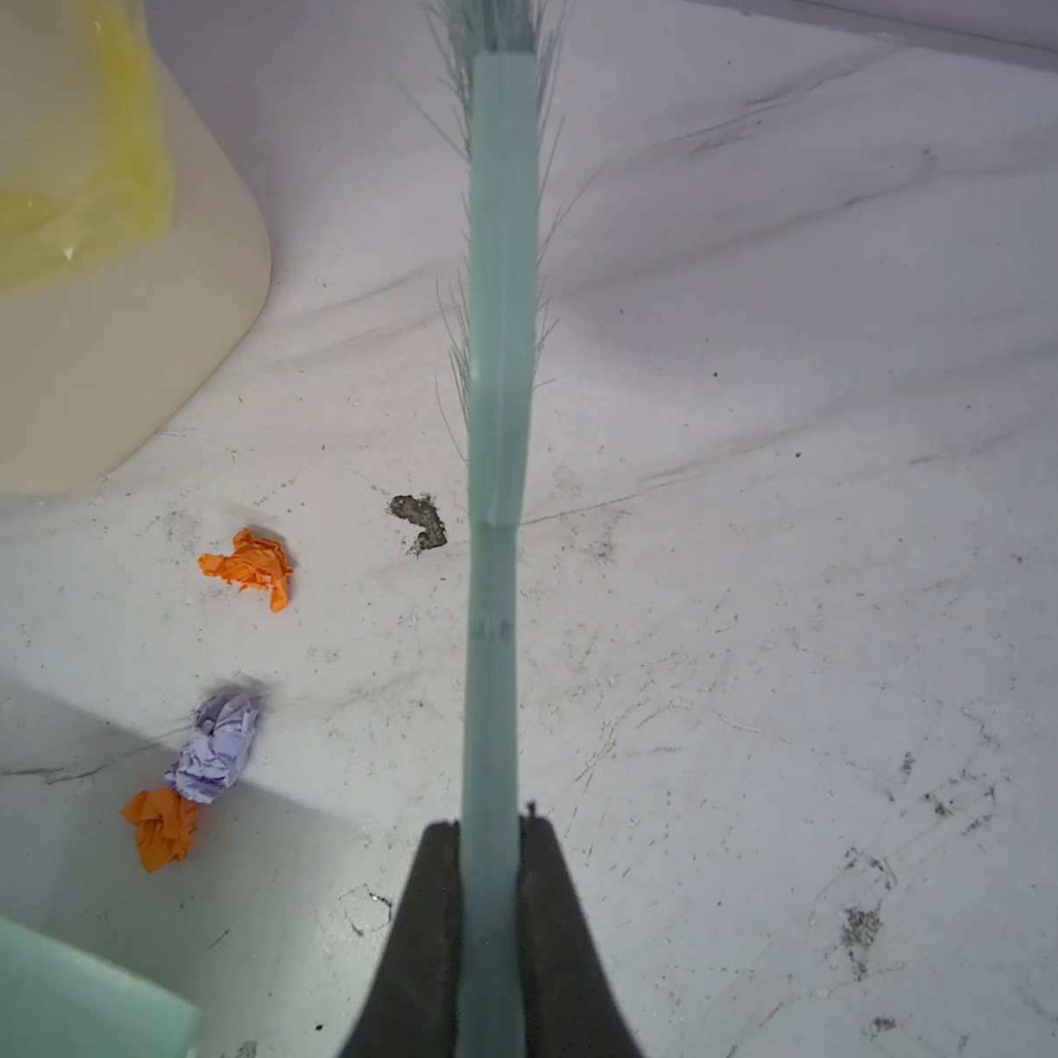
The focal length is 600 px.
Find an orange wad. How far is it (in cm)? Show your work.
Location: (159, 830)
Edge pixels: (153, 790), (181, 860)
Size in pixels = √((181 − 153)² + (860 − 790)²) = 75 px
True size ≈ 3.3 cm
Depth = focal length × true size / size in pixels = 600 × 3.3 / 75 = 26.4 cm
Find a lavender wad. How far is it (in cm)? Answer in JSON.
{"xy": [216, 747], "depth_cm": 28.2}
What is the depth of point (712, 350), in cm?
28.3
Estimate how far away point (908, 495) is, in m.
0.269
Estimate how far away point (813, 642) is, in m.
0.266
